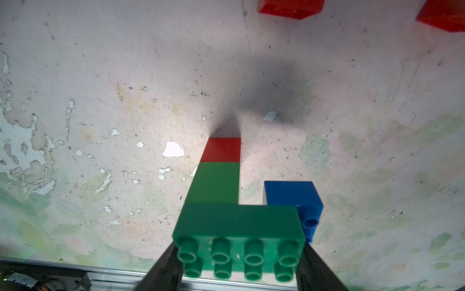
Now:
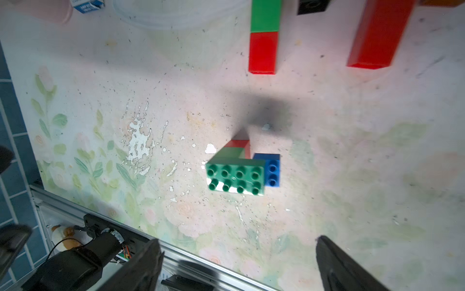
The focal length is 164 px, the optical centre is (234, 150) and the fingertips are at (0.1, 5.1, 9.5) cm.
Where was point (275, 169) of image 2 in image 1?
[316, 221]
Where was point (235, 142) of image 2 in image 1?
[218, 142]
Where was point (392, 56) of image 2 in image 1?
out of view
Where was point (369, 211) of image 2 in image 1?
[371, 209]
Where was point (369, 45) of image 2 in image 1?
out of view
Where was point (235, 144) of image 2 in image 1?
[220, 146]
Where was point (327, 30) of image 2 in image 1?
out of view
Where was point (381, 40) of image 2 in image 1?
out of view
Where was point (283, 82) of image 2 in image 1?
[311, 38]
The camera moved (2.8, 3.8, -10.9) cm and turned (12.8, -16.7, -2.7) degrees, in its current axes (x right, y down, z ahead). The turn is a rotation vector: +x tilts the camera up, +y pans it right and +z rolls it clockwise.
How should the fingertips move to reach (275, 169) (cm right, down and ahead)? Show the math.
Match in image 1: (316, 221)
Lens distortion: small
With the camera's turn undone = (316, 221) rotated by (-12.8, 16.7, 2.7) degrees = (404, 304)
Shift in y = 304 - 169 = 135 px
Pixels from centre = 304 - 150 = 154 px
Depth = (focal length * move down - pixels from centre * move ahead) / shift = (164 * 3.8 - 154 * (-10.9)) / 135 = (623.2 - (-1678.6)) / 135 = 2301.8 / 135 = 17.1 cm
Right of the camera = (x - centre x) * depth / focal length = (275 - 234) * 17.1 / 164 = 4.3 cm
Down from the camera = (y - centre y) * depth / focal length = (169 - 150) * 17.1 / 164 = 2.0 cm
From the fingertips = (right, down, depth) - fingertips = (4.3, 2.0, 17.1) - (0.1, 5.1, 9.5) = (4.2, -3.1, 7.6) cm
If I closed now, would that point be between the fingertips? no
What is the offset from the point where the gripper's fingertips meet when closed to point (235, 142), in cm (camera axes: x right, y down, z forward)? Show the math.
Match in image 1: (218, 142)
Lens distortion: small
With the camera's turn undone = (218, 142) rotated by (-12.8, 16.7, 2.7) degrees = (266, 180)
Shift in y = 180 - 142 = 38 px
Pixels from centre = 180 - 150 = 30 px
Depth = (focal length * move down - pixels from centre * move ahead) / shift = (164 * 3.8 - 30 * (-10.9)) / 38 = (623.2 - (-327)) / 38 = 950.2 / 38 = 25.0 cm
Right of the camera = (x - centre x) * depth / focal length = (235 - 234) * 25.0 / 164 = 0.2 cm
Down from the camera = (y - centre y) * depth / focal length = (142 - 150) * 25.0 / 164 = -1.2 cm
From the fingertips = (right, down, depth) - fingertips = (0.2, -1.2, 25.0) - (0.1, 5.1, 9.5) = (0.1, -6.3, 15.5) cm
If I closed now, would that point be between the fingertips? no
